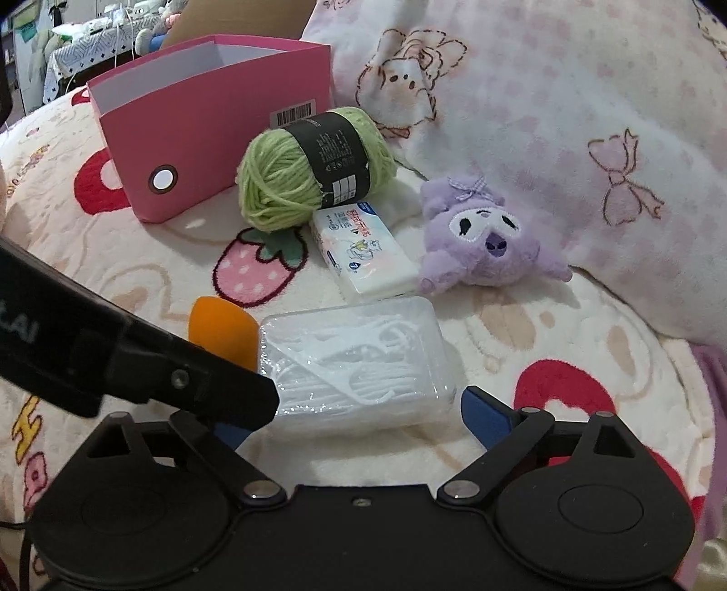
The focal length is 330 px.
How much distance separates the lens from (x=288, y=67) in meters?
0.218

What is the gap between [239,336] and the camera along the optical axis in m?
0.157

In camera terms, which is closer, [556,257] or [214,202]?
[556,257]

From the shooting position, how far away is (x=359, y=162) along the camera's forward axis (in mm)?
212

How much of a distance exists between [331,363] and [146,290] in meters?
0.143

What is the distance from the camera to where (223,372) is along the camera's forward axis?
9.0cm

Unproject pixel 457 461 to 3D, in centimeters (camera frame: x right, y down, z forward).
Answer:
(4.7, 7.1, 14.6)

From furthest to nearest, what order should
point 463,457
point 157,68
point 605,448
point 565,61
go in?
1. point 157,68
2. point 565,61
3. point 463,457
4. point 605,448

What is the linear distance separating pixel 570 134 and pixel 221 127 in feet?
0.869

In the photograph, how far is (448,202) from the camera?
0.714ft

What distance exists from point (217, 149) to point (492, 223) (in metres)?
0.215

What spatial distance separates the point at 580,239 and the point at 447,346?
0.138 m

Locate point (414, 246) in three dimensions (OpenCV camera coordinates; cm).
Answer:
(3.7, -4.6, 22.9)

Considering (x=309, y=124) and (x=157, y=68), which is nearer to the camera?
(x=309, y=124)

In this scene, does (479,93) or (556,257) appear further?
(479,93)

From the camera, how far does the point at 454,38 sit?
0.726ft

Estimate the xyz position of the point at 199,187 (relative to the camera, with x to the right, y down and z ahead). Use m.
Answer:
(-0.134, -0.104, 0.244)

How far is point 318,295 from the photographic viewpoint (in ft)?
0.669

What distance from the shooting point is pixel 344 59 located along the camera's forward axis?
26.9 cm

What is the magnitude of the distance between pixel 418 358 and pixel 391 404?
0.027m

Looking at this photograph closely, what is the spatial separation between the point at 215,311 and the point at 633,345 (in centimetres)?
27.1

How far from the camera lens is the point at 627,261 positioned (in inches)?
7.33

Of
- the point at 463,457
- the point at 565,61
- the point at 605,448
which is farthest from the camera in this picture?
the point at 565,61
